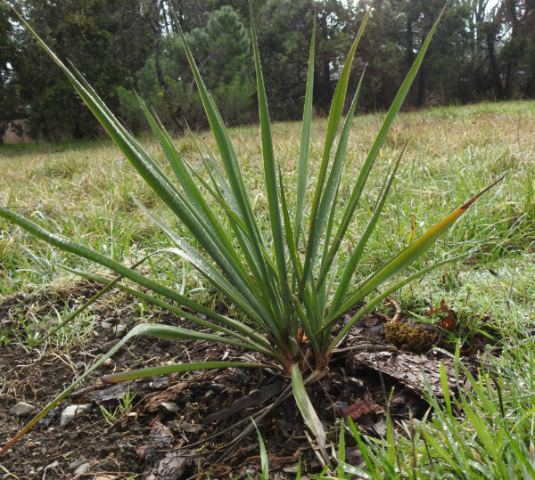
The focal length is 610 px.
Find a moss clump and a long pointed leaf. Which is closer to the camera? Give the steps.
Moss clump: pixel (411, 336), depth ≈ 102.3 cm
Long pointed leaf: pixel (327, 147), depth ≈ 86.0 cm
Depths: 86.0 < 102.3
Closer to the camera: long pointed leaf
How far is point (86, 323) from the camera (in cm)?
120.9
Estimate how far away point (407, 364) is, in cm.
94.3
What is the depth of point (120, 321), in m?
1.215
